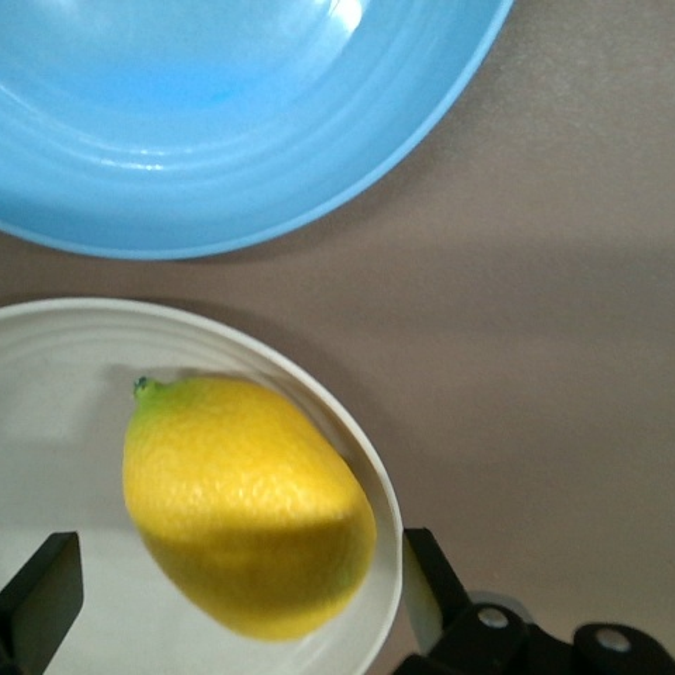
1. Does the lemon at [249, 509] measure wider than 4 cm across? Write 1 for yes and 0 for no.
1
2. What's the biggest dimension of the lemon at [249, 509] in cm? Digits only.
9
